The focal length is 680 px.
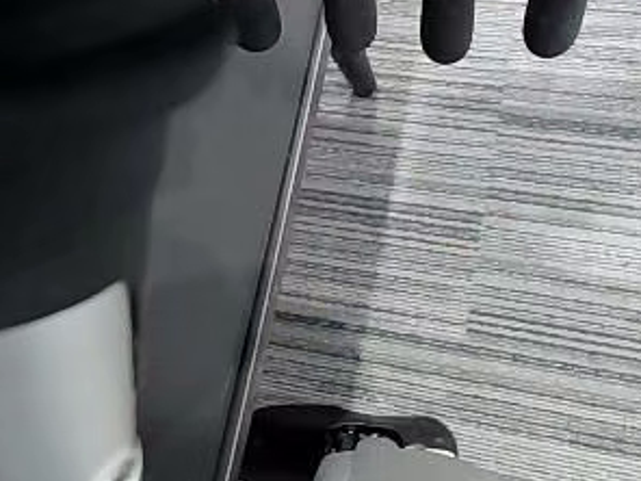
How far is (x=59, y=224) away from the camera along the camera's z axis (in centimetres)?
7.3

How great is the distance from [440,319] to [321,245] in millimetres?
117

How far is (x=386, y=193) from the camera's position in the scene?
56.9 cm

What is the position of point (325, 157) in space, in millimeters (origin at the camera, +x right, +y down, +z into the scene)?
(5, -73, 589)

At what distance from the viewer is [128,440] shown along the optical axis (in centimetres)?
8.9

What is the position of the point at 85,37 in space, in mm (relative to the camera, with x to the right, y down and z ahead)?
(-21, -18, 62)

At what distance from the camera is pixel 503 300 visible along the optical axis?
0.528 meters

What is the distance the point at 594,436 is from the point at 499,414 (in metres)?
0.071

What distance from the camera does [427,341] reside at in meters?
0.538

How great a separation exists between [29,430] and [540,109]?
0.534 metres

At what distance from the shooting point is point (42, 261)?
7.4 cm

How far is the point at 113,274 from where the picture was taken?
3.14 inches

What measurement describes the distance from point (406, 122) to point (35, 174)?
1.732 ft

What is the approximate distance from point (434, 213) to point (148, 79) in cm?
50.4

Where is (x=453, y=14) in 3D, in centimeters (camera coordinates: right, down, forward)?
(4.0, -6.8, 19.8)

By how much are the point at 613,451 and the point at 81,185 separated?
0.508 m

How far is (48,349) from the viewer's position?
75 millimetres

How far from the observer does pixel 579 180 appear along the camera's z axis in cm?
52.9
